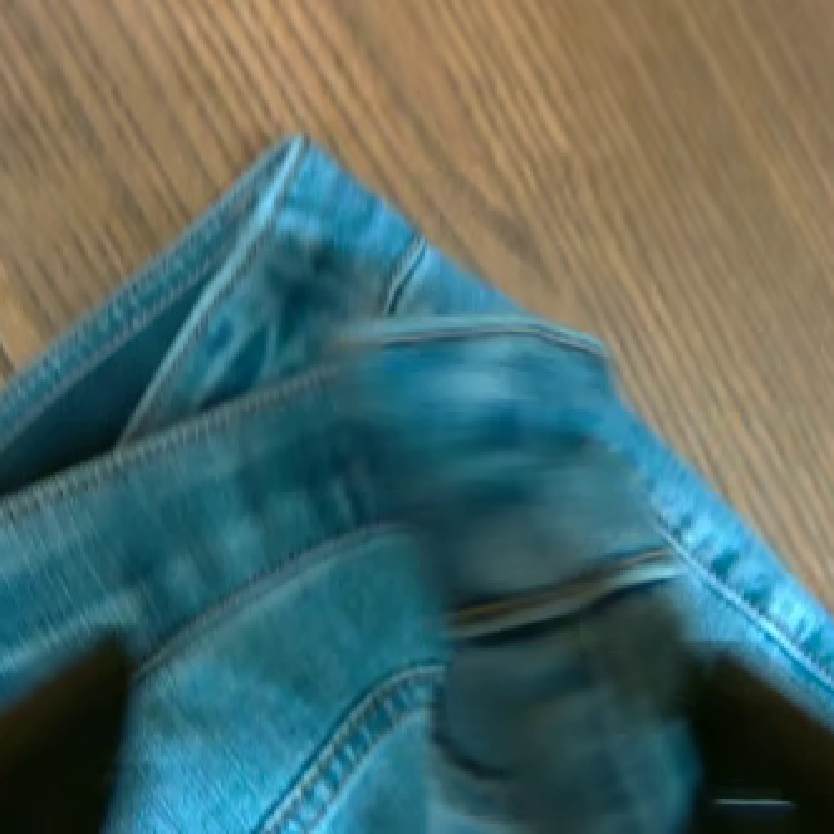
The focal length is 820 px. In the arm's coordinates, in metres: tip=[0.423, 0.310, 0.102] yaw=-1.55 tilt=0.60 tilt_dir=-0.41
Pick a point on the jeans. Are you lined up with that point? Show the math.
Jeans: pixel (315, 481)
Spot straight below the gripper: (297, 560)
Offset right in the picture ≈ 0.004 m
Offset up in the picture ≈ 0.018 m
Picture right, in the arm's axes = (cos(yaw), sin(yaw)) = (cos(-1.55), sin(-1.55)) = (0.021, -1.000)
Picture up, in the arm's axes = (-sin(yaw), cos(yaw)) = (1.000, 0.021)
Move = offset right × picture right + offset up × picture up = 0.004 × (0.021, -1.000) + 0.018 × (1.000, 0.021) = (0.018, -0.004) m
New position = tip + move = (0.423, 0.310) + (0.018, -0.004) = (0.441, 0.306) m
Distance to move = √(0.018² + (-0.004)²) = 0.018 m
Lined up (within 0.02 m)? 0.018 < 0.02, so yes
